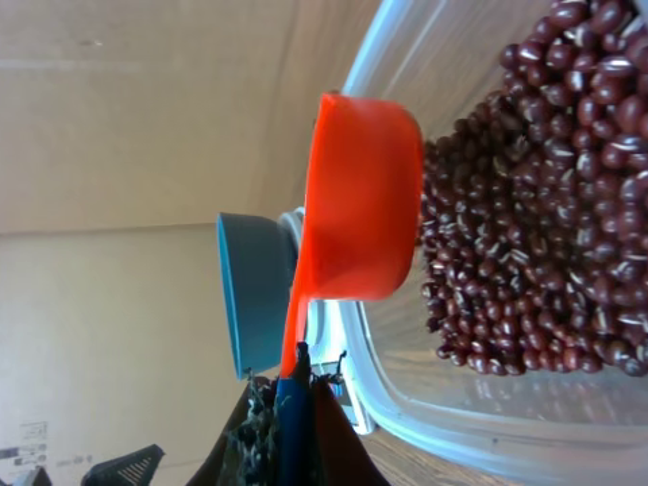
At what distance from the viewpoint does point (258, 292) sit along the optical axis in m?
0.363

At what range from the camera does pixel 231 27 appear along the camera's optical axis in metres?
0.493

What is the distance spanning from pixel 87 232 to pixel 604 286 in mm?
1225

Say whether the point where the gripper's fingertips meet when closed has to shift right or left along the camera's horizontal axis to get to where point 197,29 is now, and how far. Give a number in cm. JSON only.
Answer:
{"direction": "left", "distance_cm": 13.8}

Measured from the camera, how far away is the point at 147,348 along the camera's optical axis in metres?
1.117

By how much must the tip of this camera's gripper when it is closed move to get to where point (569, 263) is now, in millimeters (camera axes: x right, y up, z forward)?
(77, 28, 37)

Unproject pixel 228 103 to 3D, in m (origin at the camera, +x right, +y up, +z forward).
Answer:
(-0.142, 0.208, 0.644)

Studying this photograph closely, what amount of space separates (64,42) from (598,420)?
1.884ft

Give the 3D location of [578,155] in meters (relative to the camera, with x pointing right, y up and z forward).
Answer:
(0.066, 0.023, 0.116)

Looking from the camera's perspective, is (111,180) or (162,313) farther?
(162,313)

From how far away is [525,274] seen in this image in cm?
14.8

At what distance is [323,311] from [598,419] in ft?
0.845

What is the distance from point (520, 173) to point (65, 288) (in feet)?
3.931

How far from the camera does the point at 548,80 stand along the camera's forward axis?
0.390ft

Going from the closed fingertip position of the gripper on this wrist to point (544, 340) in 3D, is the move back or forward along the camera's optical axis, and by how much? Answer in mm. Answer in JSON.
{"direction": "forward", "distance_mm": 48}

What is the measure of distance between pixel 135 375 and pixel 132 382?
1.7 cm

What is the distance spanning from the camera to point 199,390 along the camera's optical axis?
1.140 meters

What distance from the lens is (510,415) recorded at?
20.0cm

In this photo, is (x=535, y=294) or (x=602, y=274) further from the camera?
(x=535, y=294)

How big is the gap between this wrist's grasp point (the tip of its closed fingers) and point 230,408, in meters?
1.163

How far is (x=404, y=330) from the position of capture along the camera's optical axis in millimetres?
299

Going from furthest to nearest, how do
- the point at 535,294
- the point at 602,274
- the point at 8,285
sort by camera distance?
1. the point at 8,285
2. the point at 535,294
3. the point at 602,274

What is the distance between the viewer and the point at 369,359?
356 mm

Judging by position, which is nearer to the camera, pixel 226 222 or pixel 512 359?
pixel 512 359

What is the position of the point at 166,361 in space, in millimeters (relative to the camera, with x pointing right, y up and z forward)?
(-412, -309, 1127)

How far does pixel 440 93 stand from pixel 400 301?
13.7 centimetres

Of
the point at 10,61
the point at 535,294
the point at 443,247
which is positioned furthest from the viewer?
the point at 10,61
